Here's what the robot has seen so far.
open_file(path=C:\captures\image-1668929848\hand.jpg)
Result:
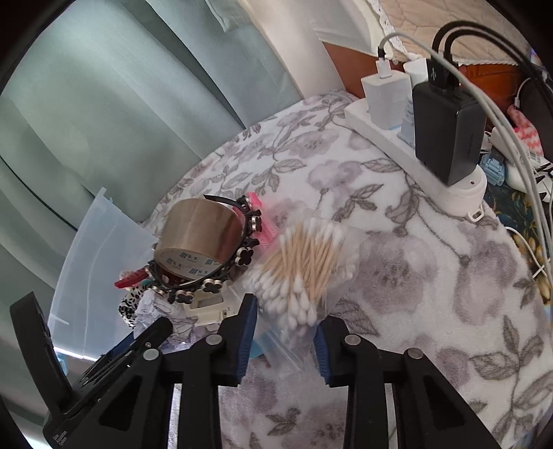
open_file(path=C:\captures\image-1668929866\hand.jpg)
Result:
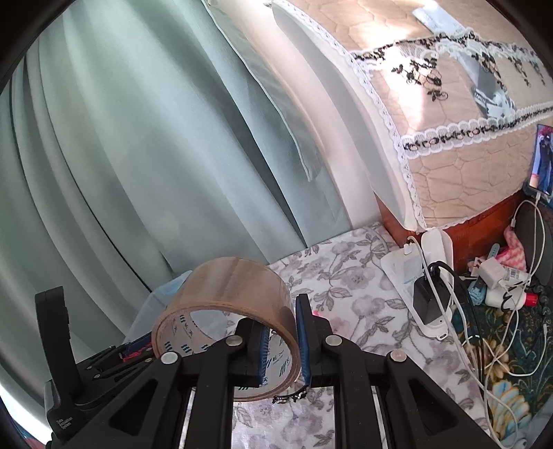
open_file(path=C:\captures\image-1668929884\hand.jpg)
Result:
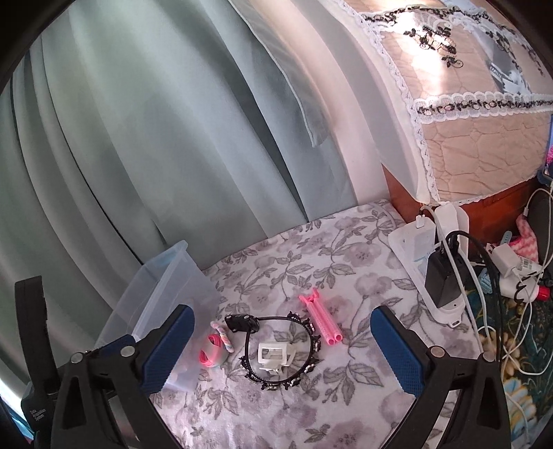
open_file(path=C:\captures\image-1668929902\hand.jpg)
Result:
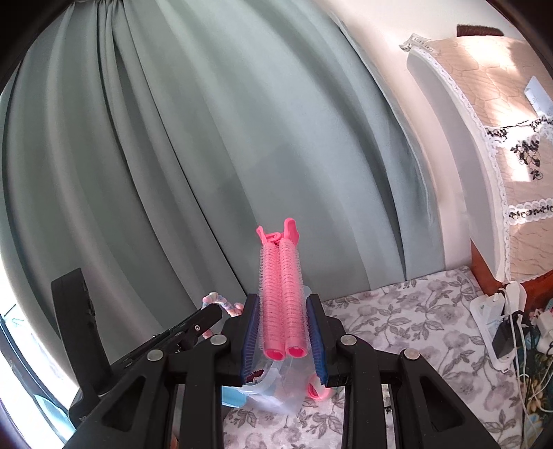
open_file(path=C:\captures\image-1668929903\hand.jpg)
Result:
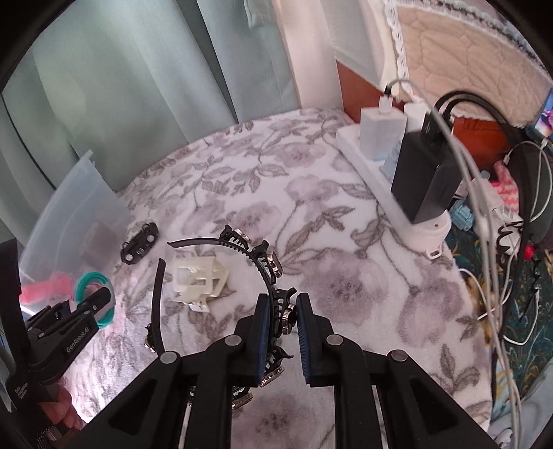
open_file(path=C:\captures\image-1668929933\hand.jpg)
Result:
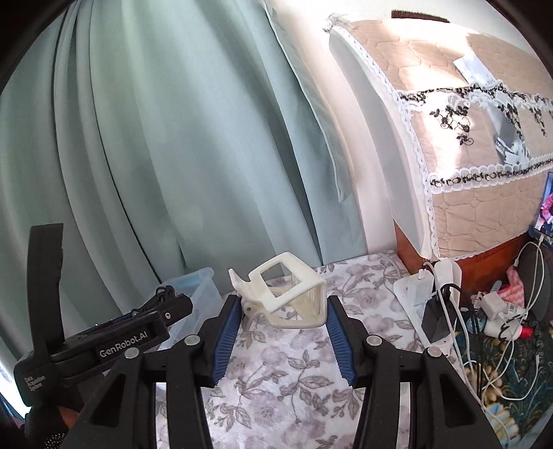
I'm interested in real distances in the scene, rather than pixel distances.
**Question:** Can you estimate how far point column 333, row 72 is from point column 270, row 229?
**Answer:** 426 mm

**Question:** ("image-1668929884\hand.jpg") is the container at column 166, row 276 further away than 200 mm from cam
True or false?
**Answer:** true

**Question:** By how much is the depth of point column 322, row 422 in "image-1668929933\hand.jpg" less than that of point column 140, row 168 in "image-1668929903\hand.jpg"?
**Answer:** 190 mm

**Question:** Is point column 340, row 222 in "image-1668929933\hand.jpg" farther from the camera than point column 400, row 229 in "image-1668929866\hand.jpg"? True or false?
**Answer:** true

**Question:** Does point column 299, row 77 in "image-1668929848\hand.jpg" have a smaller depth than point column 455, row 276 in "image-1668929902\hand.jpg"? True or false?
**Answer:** true

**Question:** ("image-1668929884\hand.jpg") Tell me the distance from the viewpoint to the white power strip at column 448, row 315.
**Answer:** 192 mm

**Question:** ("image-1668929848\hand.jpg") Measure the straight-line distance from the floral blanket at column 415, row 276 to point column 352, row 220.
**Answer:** 73 mm

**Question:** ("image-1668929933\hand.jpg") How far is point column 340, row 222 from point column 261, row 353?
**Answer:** 363 mm

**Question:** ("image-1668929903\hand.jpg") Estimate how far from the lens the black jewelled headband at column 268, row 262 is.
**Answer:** 136 mm

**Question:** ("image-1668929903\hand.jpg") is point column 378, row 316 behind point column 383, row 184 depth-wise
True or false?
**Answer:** false

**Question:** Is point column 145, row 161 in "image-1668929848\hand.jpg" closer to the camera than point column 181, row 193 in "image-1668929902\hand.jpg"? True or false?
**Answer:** true

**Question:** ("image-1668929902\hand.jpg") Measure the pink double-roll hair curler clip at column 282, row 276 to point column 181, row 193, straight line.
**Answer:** 517 mm

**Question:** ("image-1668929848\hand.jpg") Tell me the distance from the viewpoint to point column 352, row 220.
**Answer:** 175 mm

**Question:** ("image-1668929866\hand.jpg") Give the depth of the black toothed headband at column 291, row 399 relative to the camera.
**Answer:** 273 mm

